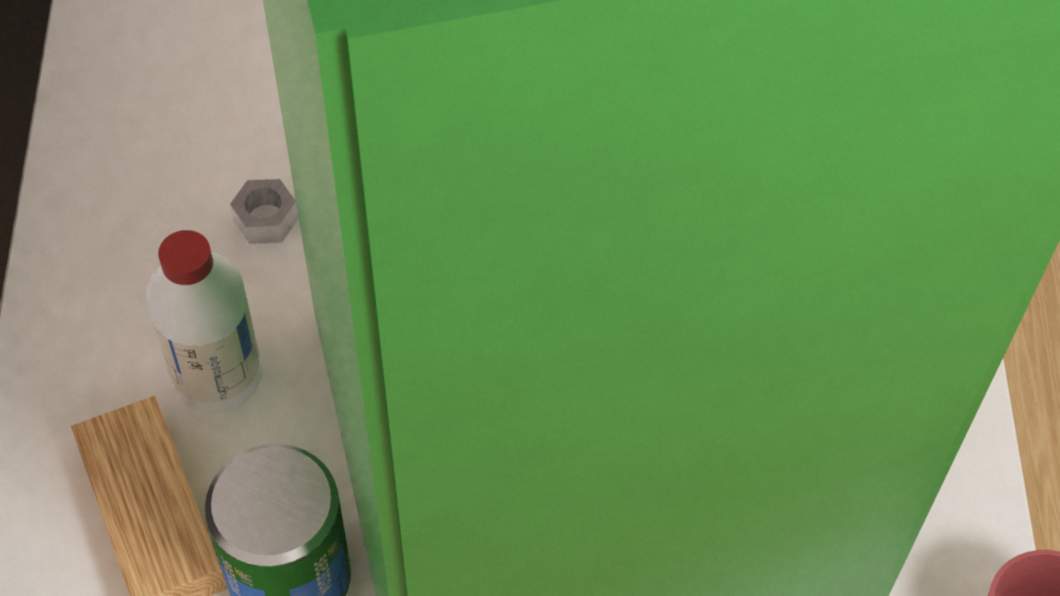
How far does point (x=669, y=321) lie from the point of view of this shot?
Options: 19.9 cm | 68.8 cm | 37.0 cm | 127.9 cm
68.8 cm
Which one's further back, the nut at (x=260, y=197) or the can at (x=278, y=525)?
Options: the can | the nut
the nut
Which of point (x=185, y=476) and point (x=421, y=37) is at the greater distance from the camera?
Options: point (x=421, y=37) | point (x=185, y=476)
point (x=185, y=476)
What's the straight distance from point (x=329, y=236) over to the can at (x=278, y=525)?
Options: 34.1 cm | 23.9 cm | 16.8 cm
34.1 cm
Quick one: depth of the block at (x=147, y=503)?
Options: 38.5 cm | 108.8 cm | 182.9 cm | 64.7 cm
108.8 cm
